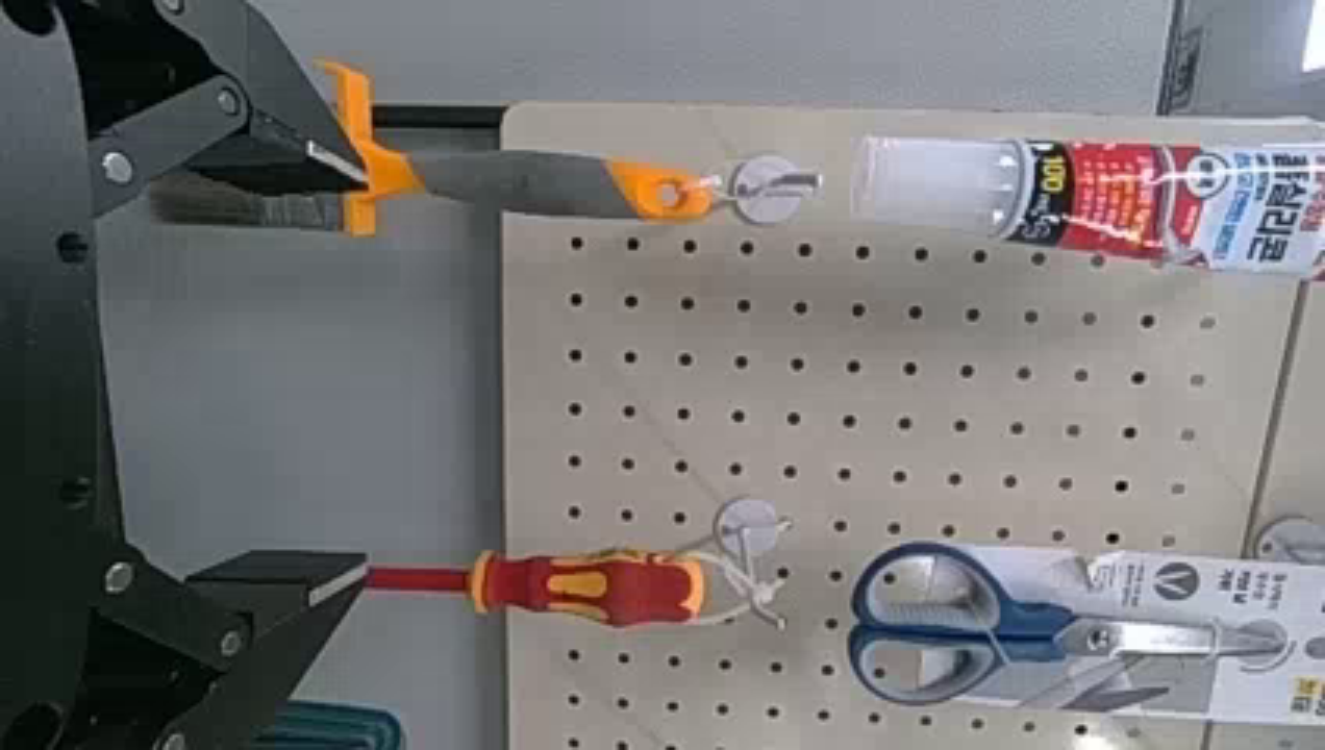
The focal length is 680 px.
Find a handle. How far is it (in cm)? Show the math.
Location: (623, 585)
Endpoints: (470, 589), (704, 589)
Apparent size = 704 - 470 = 234 px
Actual size ≈ 9.8 cm
Distance = focal length × actual size / apparent size = 680 × 9.8 / 234 = 28.5 cm
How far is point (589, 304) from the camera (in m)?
0.352
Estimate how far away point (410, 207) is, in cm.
37.3
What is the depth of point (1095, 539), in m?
0.355
